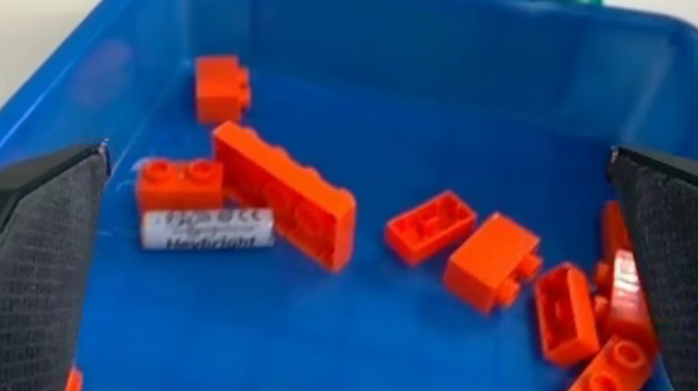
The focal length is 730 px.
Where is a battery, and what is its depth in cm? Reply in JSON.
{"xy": [236, 227], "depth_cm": 25.4}
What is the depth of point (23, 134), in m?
0.23
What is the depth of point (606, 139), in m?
0.32
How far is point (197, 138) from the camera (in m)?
0.31
